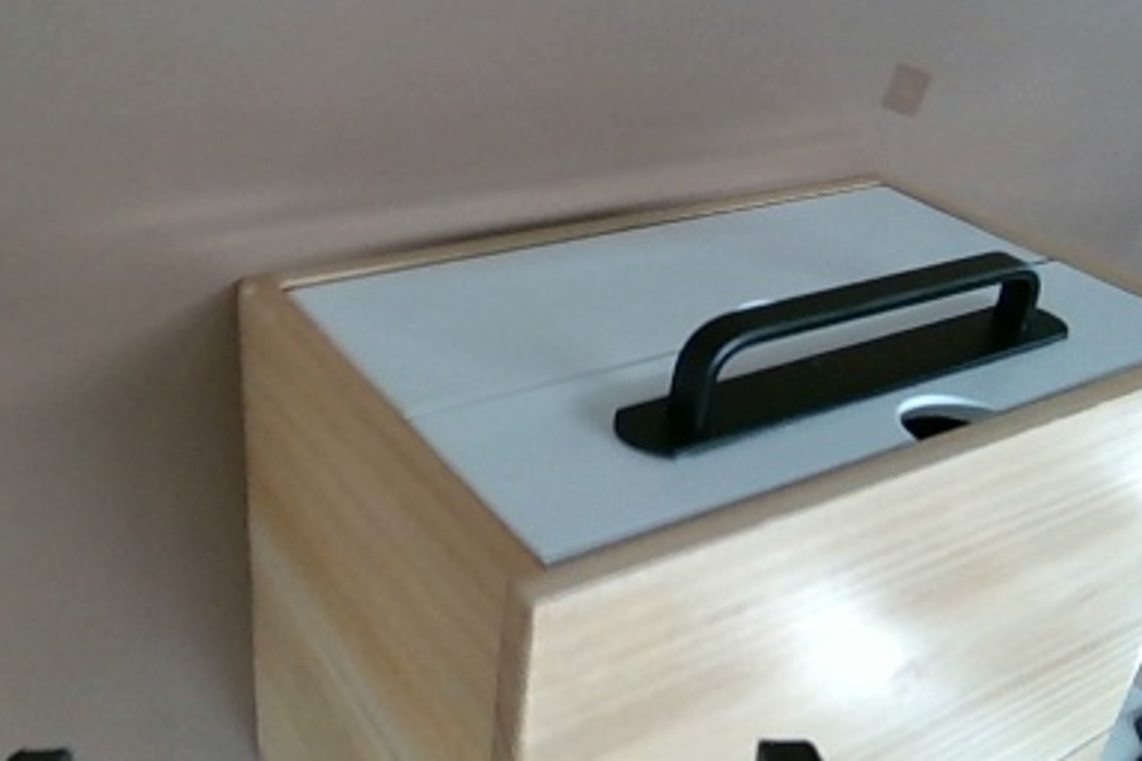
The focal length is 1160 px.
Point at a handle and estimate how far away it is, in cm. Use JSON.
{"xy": [685, 420], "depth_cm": 34.8}
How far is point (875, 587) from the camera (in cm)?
36.5
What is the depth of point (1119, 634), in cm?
49.8
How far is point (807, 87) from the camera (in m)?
0.545
